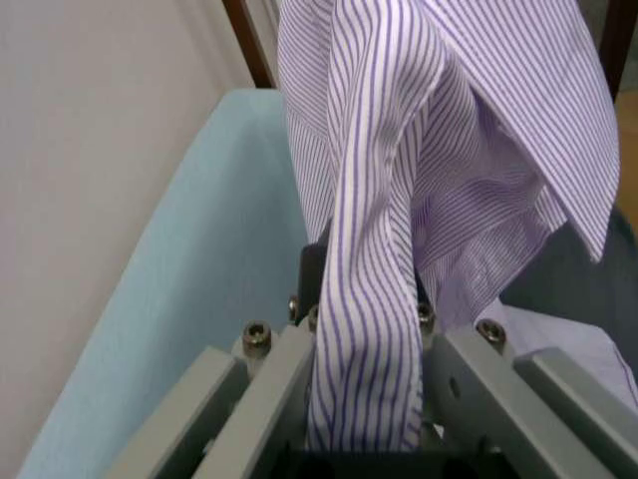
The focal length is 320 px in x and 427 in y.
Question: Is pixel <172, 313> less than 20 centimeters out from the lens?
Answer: No

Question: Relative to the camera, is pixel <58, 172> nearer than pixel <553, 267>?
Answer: Yes

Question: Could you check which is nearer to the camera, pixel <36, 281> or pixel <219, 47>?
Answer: Pixel <36, 281>

